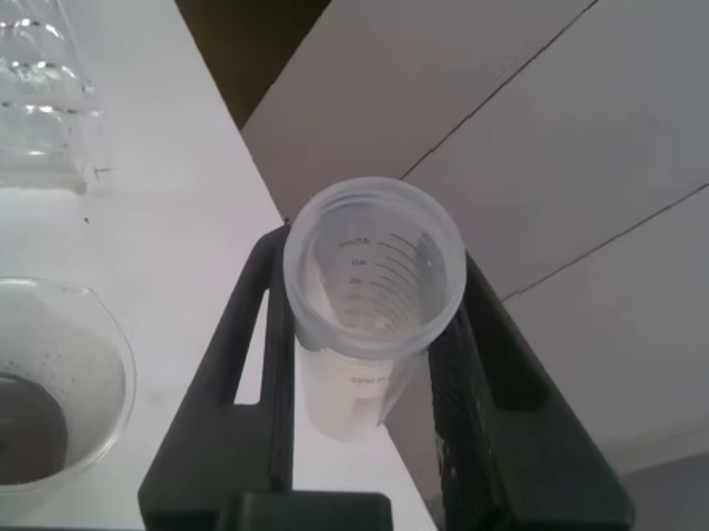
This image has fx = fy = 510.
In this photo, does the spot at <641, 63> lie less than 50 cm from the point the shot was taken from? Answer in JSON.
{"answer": false}

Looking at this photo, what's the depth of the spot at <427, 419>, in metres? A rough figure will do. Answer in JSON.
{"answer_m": 1.12}

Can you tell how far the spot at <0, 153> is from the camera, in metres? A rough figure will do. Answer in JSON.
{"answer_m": 0.28}

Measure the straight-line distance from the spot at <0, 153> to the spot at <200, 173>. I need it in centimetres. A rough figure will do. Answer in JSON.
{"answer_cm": 16}

